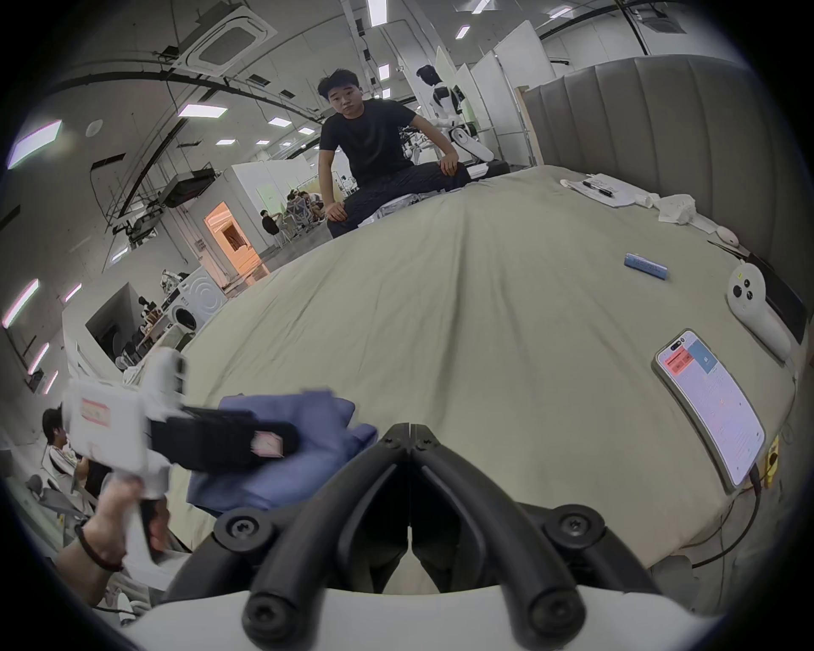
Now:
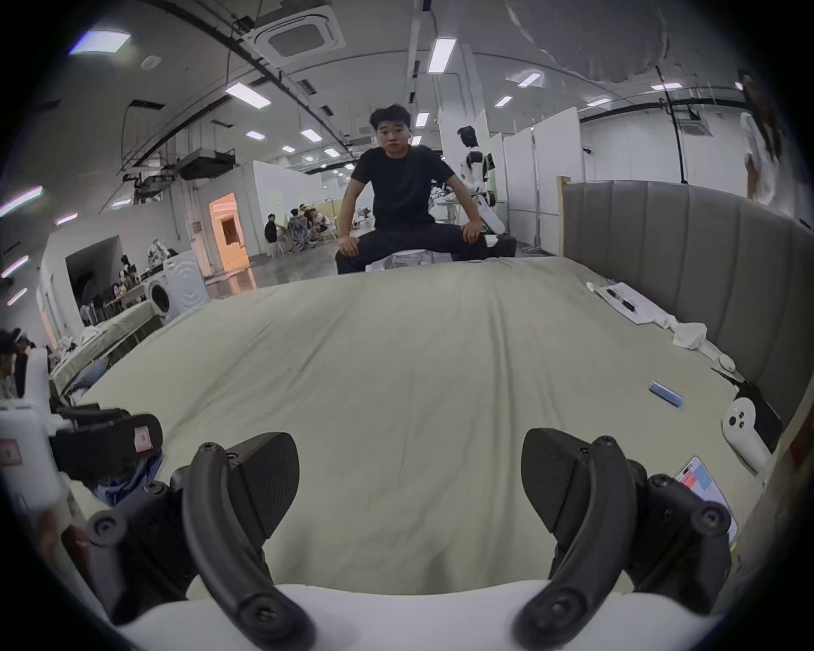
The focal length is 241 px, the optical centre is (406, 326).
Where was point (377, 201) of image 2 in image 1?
[351, 162]
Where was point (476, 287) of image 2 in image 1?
[449, 212]
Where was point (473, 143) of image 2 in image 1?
[436, 80]
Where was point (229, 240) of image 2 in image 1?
[236, 246]
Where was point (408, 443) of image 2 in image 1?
[367, 348]
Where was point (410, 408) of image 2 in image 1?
[372, 322]
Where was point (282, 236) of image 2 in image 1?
[284, 224]
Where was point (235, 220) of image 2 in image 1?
[235, 225]
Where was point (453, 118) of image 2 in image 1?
[415, 62]
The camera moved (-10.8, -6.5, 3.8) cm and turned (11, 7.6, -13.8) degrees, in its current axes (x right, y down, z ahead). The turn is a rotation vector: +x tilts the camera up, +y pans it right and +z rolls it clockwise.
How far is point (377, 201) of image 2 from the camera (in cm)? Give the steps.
Match in image 1: (351, 162)
Lens distortion: too large to triangulate
Estimated depth ≈ 131.2 cm
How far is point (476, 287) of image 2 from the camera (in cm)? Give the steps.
Match in image 1: (449, 212)
Lens distortion: too large to triangulate
Estimated depth ≈ 68.3 cm
